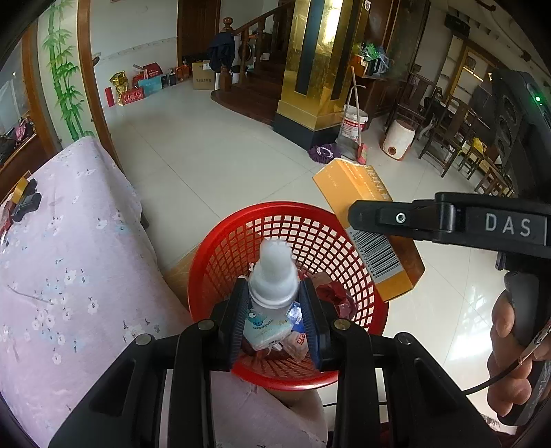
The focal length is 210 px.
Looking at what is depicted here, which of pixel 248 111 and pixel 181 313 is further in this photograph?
pixel 248 111

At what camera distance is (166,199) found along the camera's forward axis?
129.8 centimetres

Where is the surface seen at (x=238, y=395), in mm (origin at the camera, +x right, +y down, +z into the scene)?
(-33, 153, 148)

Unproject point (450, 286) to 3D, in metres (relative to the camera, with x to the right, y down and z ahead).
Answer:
(1.264, 0.411, 1.082)

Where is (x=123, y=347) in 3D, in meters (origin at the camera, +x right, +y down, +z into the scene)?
(-0.157, 0.123, 0.153)

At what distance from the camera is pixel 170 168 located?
4.902ft

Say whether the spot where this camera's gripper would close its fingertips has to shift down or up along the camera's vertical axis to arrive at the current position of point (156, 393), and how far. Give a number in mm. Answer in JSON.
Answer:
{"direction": "down", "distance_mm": 23}

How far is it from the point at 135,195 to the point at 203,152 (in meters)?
1.094

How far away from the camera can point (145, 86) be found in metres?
2.557

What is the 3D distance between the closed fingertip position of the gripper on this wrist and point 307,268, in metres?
0.185

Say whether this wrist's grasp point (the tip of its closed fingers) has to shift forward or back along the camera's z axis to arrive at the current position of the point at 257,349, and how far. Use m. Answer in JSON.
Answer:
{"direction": "forward", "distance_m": 0.078}

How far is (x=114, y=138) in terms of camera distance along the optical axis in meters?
1.800

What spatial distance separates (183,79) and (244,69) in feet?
5.599

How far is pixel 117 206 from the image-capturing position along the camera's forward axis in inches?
10.82

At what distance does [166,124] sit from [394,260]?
2.565 m

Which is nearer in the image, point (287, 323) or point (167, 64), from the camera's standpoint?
point (287, 323)

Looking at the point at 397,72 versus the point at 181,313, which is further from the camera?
the point at 397,72

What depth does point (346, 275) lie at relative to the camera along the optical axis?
269 millimetres

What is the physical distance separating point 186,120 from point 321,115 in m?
1.480

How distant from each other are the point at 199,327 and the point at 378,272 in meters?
0.106

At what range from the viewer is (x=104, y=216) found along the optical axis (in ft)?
0.814

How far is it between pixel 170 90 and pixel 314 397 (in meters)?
4.170

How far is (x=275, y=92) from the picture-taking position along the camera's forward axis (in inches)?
82.82

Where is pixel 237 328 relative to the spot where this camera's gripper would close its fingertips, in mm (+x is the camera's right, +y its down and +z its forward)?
(-15, 7, -49)

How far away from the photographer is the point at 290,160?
1668 mm

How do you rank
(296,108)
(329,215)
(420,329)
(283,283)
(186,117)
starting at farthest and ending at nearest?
(186,117) → (296,108) → (420,329) → (329,215) → (283,283)

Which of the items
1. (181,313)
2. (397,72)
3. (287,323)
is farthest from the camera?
(397,72)
